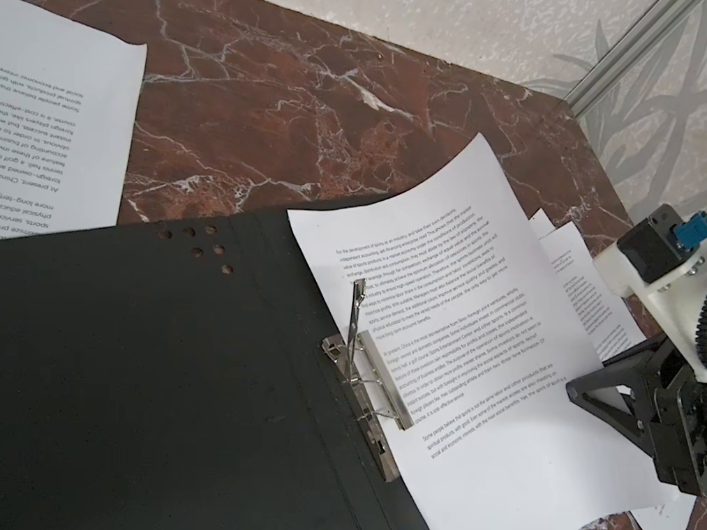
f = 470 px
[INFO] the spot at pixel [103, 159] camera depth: 32.7 cm
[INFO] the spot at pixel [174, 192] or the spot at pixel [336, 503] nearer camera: the spot at pixel [336, 503]
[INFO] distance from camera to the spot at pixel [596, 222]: 62.2 cm
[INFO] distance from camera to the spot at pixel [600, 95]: 77.5 cm
